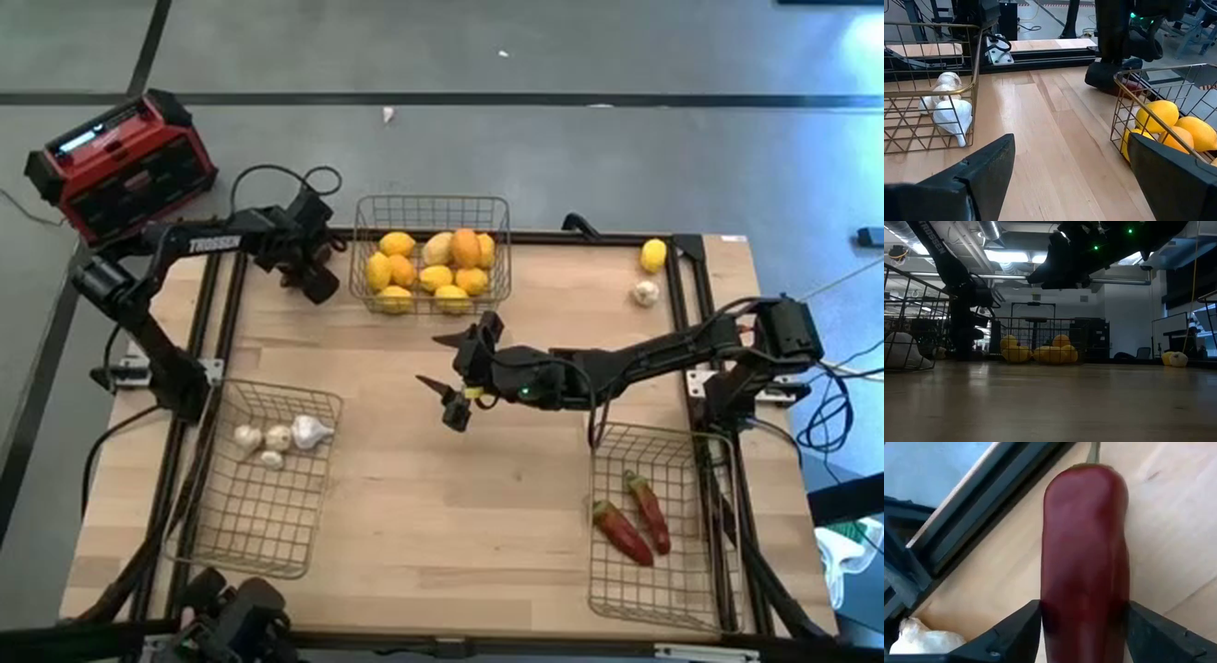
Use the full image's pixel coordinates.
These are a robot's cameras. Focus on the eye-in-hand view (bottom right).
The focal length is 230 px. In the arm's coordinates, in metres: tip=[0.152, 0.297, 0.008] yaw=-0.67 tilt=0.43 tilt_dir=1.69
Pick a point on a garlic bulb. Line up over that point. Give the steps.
Garlic bulb: pixel (926, 638)
Going straight down, the gripper lands at: (1084, 609)
Error right in the picture: about -0.087 m
Error up in the picture: about -0.019 m
Picture right, in the arm's axes = (cos(yaw), sin(yaw)) = (cos(-0.67), sin(-0.67)) = (0.784, -0.621)
Picture up, in the arm's axes = (-sin(yaw), cos(yaw)) = (0.621, 0.784)
Move = error right * picture right + error up * picture up = -0.087 * (0.784, -0.621) + (-0.019) * (0.621, 0.784) = (-0.080, 0.039) m
Goal = tip + move = (0.152, 0.297) + (-0.080, 0.039) = (0.072, 0.336) m
Distance to move = sqrt((-0.080)^2 + 0.039^2) = 0.089 m
Lined up before moving (within 0.02 m)? 0.089 >= 0.02, so no
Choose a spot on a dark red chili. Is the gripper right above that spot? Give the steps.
Dark red chili: pixel (1084, 575)
Going straight down, the gripper lands at: (1084, 609)
Error right in the picture: about 0.002 m
Error up in the picture: about 0.017 m
Picture right, in the arm's axes = (cos(yaw), sin(yaw)) = (cos(-0.67), sin(-0.67)) = (0.784, -0.621)
Picture up, in the arm's axes = (-sin(yaw), cos(yaw)) = (0.621, 0.784)
Move = error right * picture right + error up * picture up = 0.002 * (0.784, -0.621) + 0.017 * (0.621, 0.784) = (0.012, 0.012) m
Goal = tip + move = (0.152, 0.297) + (0.012, 0.012) = (0.164, 0.309) m
Distance to move = sqrt(0.012^2 + 0.012^2) = 0.017 m
Lined up (within 0.02 m)? 0.017 < 0.02, so yes
